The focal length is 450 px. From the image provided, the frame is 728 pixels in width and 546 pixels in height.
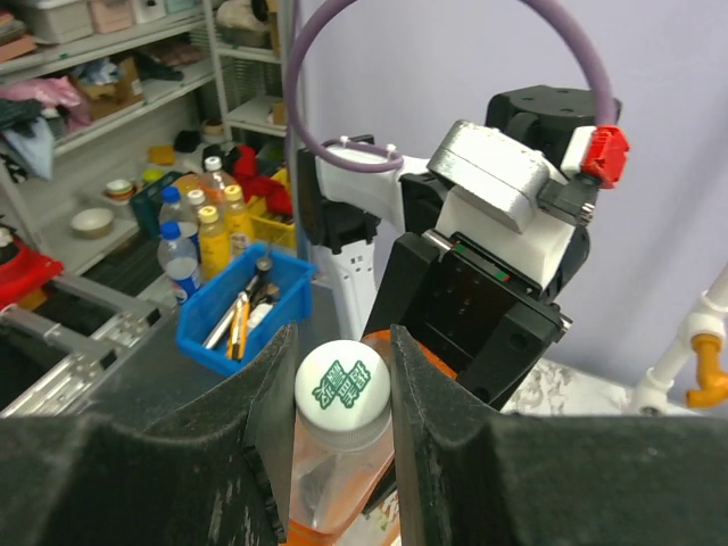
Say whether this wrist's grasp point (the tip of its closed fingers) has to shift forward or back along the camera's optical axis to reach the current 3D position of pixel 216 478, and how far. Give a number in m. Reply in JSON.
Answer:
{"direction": "back", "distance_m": 0.082}

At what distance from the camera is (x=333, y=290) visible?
23.75 inches

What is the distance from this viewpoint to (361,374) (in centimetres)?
13.0

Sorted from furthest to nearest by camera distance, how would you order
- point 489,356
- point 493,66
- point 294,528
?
1. point 493,66
2. point 489,356
3. point 294,528

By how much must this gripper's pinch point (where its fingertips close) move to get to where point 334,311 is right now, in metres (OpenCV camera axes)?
(-0.061, 0.052, 0.771)

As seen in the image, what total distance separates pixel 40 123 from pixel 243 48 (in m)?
1.004

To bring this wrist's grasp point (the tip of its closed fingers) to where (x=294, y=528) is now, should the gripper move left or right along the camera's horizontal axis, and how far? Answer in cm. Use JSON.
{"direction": "left", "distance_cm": 2.1}

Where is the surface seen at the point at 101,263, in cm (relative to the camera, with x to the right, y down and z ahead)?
(-130.9, -6.4, 217.8)

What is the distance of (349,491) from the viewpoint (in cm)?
16.0

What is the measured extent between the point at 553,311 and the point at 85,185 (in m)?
2.701

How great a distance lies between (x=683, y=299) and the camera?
2.293 ft

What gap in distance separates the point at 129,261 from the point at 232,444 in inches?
95.62

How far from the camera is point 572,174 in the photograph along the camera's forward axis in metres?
0.168

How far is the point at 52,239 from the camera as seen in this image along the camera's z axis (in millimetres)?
2156

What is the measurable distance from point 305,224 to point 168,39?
8.026ft

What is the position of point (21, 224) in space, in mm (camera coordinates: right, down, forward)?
(-1423, -212, 1809)

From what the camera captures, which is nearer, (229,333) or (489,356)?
(489,356)

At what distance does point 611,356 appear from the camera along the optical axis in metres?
0.822

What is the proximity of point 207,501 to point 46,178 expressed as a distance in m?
2.116

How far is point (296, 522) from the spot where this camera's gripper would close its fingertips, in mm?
74

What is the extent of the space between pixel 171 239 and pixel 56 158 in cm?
188.6

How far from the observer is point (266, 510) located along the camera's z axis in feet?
0.318

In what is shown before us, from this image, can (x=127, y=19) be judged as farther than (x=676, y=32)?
Yes

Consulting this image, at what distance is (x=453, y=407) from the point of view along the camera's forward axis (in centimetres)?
7.9

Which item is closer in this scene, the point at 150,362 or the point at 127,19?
the point at 150,362

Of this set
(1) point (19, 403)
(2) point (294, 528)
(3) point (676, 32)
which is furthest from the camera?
(1) point (19, 403)

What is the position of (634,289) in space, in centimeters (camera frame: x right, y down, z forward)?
(43.6, 2.2, 72.4)
